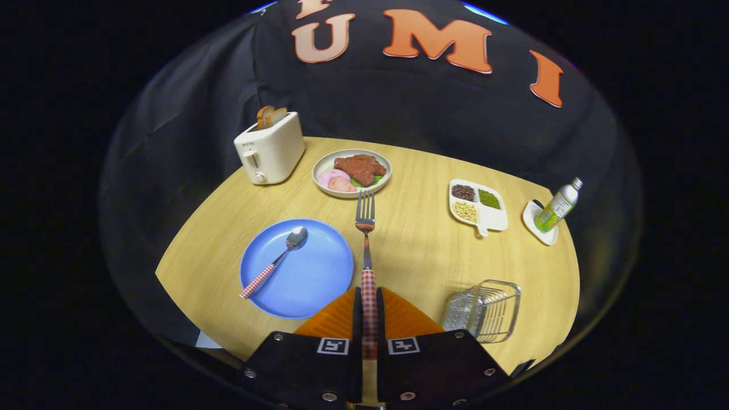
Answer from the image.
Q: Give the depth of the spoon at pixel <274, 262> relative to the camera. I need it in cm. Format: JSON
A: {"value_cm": 27.7}
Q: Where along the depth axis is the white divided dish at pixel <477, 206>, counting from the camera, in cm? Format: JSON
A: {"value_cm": 39.0}
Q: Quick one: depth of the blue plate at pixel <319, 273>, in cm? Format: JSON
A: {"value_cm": 28.7}
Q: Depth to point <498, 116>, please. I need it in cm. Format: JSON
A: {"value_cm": 43.5}
